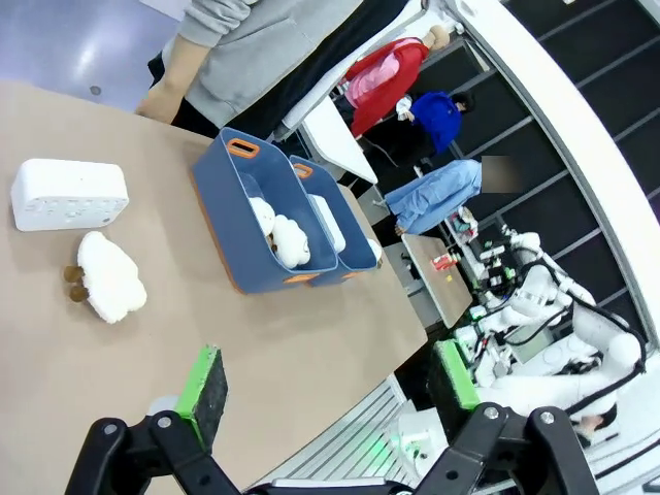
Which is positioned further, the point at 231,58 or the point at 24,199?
the point at 231,58

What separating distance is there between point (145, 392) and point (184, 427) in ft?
1.045

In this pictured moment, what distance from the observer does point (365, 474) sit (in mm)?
780

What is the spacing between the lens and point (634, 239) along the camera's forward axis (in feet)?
11.163

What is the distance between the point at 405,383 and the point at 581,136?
374.6 cm

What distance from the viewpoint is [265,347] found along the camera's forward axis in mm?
546

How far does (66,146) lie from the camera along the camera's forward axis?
0.397 meters

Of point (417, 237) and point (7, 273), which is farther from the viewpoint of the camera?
point (417, 237)

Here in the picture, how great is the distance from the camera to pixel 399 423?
1.006m

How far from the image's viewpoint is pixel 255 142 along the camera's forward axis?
67.5cm

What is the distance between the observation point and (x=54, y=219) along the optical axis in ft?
1.051

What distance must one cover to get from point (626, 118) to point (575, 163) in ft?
3.151

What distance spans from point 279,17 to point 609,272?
4828mm

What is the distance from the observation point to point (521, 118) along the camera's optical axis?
167.06 inches

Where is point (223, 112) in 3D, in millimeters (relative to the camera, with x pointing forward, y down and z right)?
(816, -330, -250)

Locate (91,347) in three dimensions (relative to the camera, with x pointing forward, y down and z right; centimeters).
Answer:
(32.0, 9.6, -24.3)

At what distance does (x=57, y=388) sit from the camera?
0.872ft

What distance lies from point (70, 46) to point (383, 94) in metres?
1.964

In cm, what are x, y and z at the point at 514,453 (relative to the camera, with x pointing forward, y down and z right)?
(8.6, 5.7, 5.2)

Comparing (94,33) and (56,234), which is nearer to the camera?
(56,234)

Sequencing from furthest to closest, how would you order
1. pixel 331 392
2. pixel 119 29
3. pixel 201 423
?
pixel 119 29 → pixel 331 392 → pixel 201 423

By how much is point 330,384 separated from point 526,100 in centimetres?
477.4

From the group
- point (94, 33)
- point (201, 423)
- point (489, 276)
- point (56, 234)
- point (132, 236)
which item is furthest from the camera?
point (94, 33)
